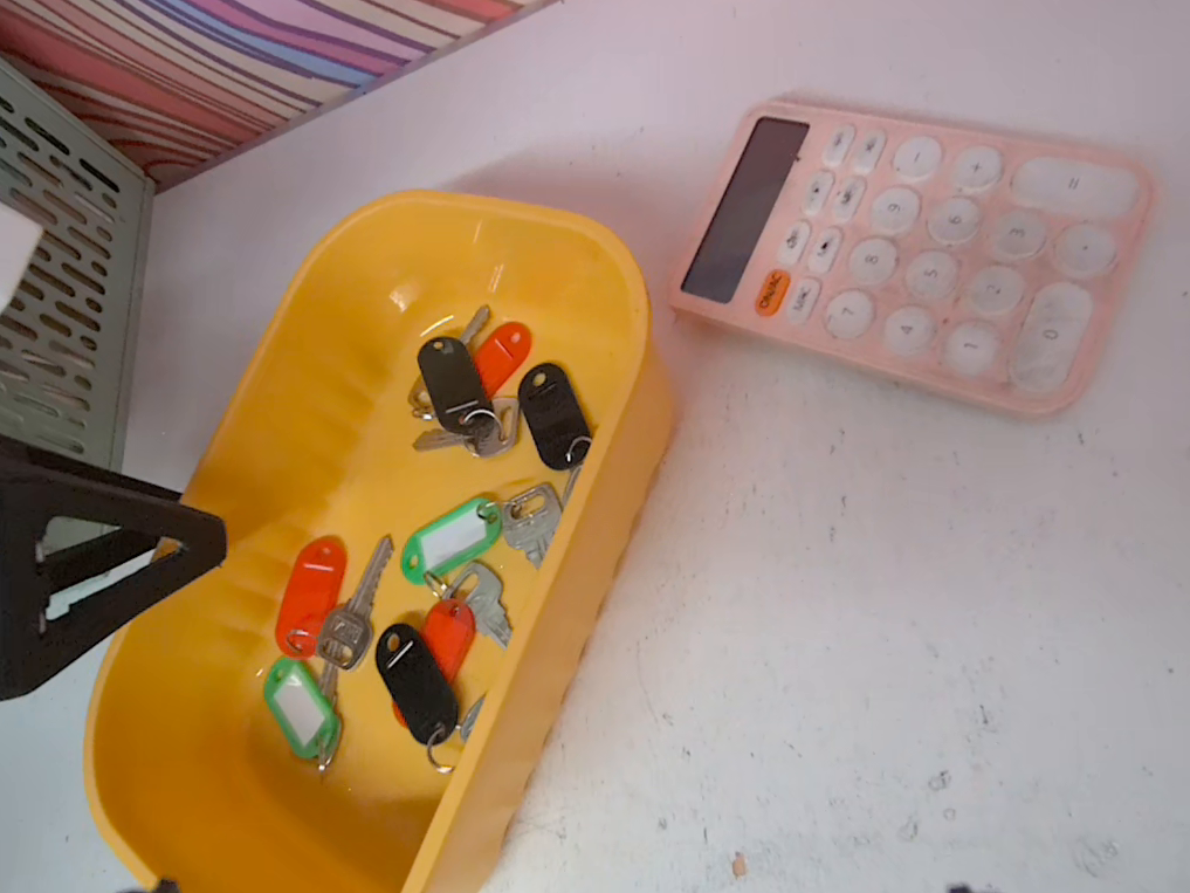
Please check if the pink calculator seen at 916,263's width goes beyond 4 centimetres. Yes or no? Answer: yes
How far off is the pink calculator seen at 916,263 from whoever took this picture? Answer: 26.3 centimetres
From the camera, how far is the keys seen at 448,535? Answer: 33.1 centimetres
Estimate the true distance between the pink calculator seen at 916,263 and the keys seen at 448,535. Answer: 20.1 centimetres
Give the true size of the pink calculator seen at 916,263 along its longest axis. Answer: 13.9 centimetres
